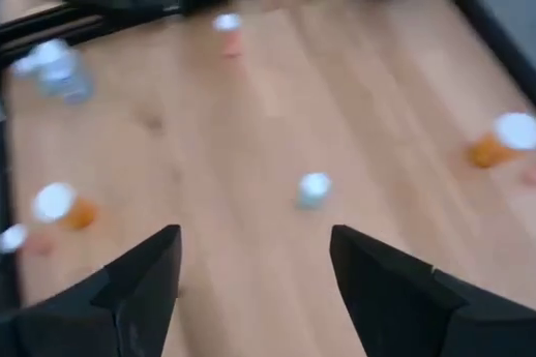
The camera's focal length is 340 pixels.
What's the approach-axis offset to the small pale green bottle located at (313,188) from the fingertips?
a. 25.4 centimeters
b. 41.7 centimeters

a. 25.4 centimeters

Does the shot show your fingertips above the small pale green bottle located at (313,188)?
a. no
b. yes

a. no

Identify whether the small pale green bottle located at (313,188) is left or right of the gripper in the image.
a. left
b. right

b. right

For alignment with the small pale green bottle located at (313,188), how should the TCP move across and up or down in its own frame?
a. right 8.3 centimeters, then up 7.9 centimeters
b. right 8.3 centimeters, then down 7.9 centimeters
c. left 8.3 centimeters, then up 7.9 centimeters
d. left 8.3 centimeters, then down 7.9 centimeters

b. right 8.3 centimeters, then down 7.9 centimeters

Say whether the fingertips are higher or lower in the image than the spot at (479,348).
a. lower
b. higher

b. higher

